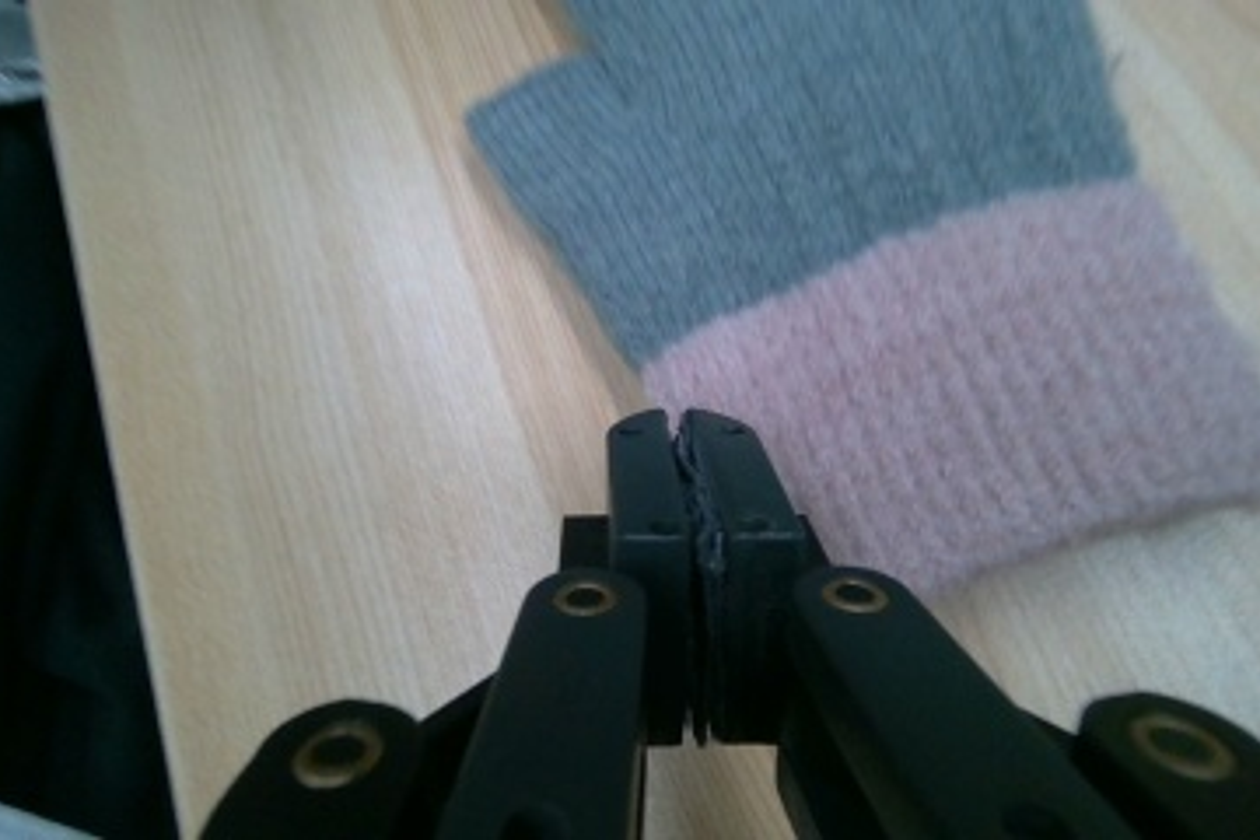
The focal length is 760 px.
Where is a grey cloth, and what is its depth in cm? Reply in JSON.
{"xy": [757, 131], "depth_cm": 13.5}
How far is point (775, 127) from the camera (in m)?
0.134
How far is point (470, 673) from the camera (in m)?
0.128
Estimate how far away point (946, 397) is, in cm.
10.8
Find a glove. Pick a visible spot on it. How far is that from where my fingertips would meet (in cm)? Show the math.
Where the fingertips would meet: at (671, 464), depth ≈ 11.2 cm
Glove: at (827, 187), depth ≈ 12.9 cm
Ahead = object depth - fingertip depth = 12.9 - 11.2 = 1.7 cm
Right of the fingertips ≈ 2.8 cm
Down from the fingertips ≈ -4.6 cm
Total distance = √(ahead² + right² + down²) = √(1.7² + 2.8² + (-4.6)²) = 5.6 cm
